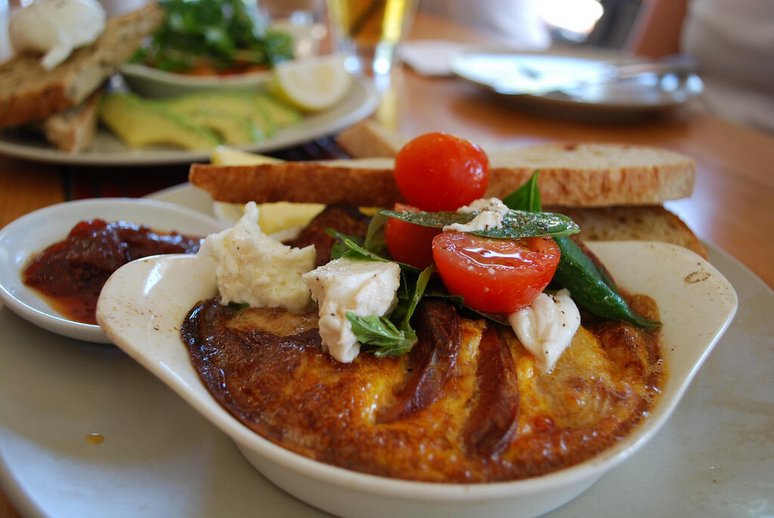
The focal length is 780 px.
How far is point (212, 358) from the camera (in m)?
0.259
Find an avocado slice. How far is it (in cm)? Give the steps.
Location: (152, 124)
Edge pixels: (99, 107), (220, 143)
Size in the image = √((220 - 99)² + (143 - 107)²) = 126 px
Physical size ≈ 7.5 cm
Depth = focal length · physical size / size in the image = 780 · 7.5 / 126 = 46.4 cm
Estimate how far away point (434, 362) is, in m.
0.248
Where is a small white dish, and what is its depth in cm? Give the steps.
Location: (185, 83)
Edge pixels: (125, 78), (270, 78)
Size in the image = 270 - 125 = 145 px
Physical size ≈ 9.7 cm
Depth = focal length · physical size / size in the image = 780 · 9.7 / 145 = 52.2 cm
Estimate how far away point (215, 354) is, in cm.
26.0
